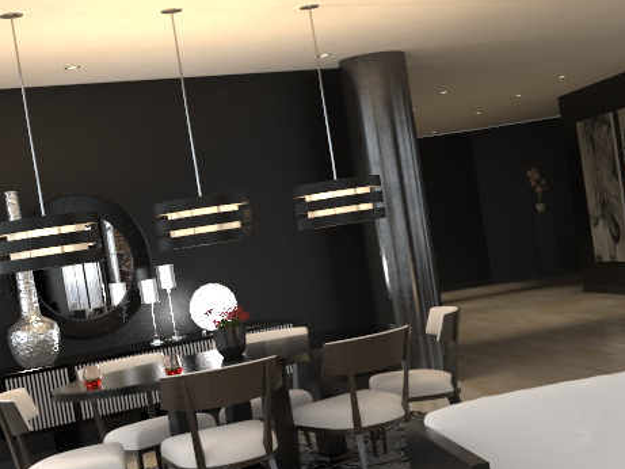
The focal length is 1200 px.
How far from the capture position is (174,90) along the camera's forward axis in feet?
30.9

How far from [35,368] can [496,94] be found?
8.19 meters

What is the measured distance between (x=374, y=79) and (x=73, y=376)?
334 cm

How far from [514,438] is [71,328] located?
569cm

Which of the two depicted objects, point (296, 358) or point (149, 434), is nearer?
point (296, 358)

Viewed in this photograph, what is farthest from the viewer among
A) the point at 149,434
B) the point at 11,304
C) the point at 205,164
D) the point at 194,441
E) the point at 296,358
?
the point at 205,164

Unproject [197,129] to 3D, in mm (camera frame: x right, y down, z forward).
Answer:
(-895, -818, 9478)

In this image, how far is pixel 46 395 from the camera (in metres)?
8.11

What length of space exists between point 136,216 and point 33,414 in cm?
290

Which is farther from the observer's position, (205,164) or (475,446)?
(205,164)

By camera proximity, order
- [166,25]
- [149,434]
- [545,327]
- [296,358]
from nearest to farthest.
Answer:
[296,358] → [149,434] → [166,25] → [545,327]

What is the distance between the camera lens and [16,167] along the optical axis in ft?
28.7

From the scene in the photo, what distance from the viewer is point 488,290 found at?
64.1 feet

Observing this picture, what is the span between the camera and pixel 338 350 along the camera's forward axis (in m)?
6.34

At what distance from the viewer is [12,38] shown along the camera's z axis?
22.9 feet

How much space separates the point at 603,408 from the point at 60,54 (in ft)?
16.4

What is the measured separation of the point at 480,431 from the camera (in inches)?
143

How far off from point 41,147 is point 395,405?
368 centimetres

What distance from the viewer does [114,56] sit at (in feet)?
26.4

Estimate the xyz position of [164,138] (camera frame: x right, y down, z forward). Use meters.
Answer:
(-1.13, -0.73, 9.33)

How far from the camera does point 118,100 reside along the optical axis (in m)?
9.17

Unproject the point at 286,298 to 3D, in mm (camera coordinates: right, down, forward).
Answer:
(-206, 527, 9765)

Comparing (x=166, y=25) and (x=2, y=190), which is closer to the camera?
(x=166, y=25)
